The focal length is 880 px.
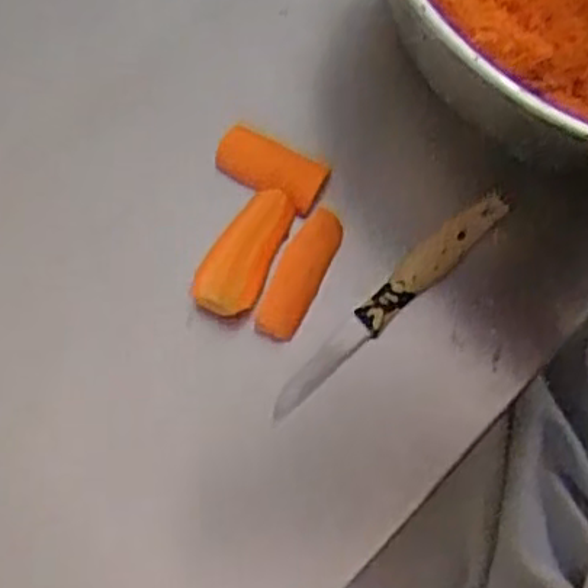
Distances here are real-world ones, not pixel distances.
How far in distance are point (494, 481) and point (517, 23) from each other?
246 mm

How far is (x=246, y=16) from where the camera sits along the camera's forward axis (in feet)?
1.676

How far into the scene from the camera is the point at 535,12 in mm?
463

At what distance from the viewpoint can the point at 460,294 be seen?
0.439 m

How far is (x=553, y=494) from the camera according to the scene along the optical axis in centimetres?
47.5

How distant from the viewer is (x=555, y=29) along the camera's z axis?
463mm

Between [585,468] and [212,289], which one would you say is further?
[585,468]

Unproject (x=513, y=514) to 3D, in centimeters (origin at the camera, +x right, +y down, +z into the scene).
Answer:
(11.8, 11.8, 47.8)

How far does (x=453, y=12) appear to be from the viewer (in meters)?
0.462

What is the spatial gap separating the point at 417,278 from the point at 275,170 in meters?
0.091

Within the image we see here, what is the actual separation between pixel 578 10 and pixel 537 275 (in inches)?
5.80

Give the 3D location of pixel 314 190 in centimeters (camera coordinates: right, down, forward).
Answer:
(1.0, -5.3, 45.0)

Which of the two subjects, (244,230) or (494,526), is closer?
(244,230)

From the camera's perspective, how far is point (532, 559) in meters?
0.471

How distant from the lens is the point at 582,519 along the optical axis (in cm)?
46.8

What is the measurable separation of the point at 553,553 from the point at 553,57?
0.862ft

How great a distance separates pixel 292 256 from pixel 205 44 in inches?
6.52

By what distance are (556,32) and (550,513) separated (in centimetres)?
25.6

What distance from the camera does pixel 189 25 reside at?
0.503 metres

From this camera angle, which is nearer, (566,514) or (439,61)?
(439,61)

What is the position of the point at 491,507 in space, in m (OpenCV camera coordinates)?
(0.107, 0.115, 0.482)
